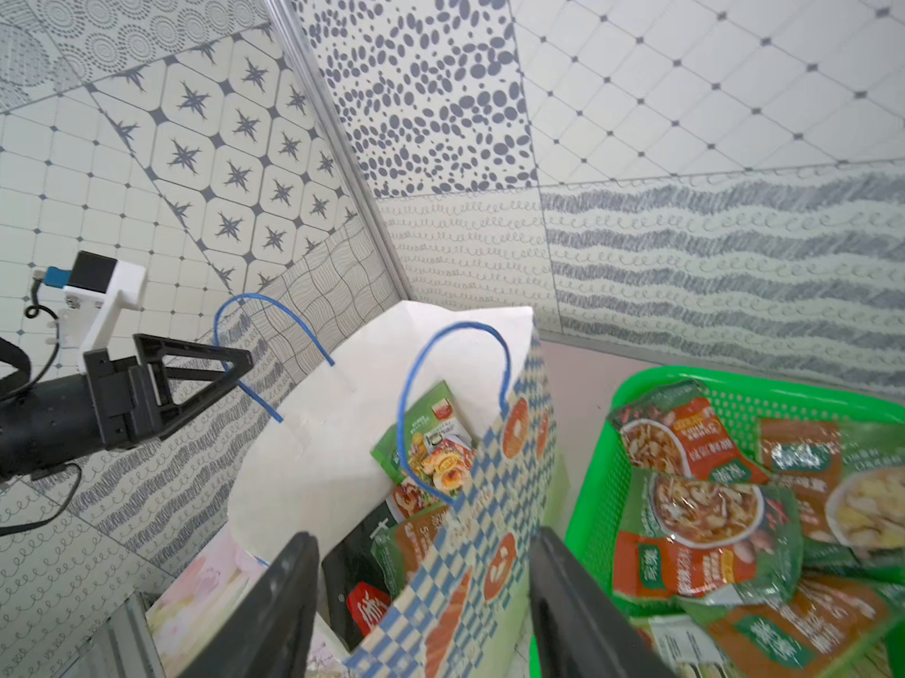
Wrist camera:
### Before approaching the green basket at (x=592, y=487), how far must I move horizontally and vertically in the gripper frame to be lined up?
right: 17.4 centimeters; down: 21.6 centimeters

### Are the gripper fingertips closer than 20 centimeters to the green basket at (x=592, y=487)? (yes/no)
no

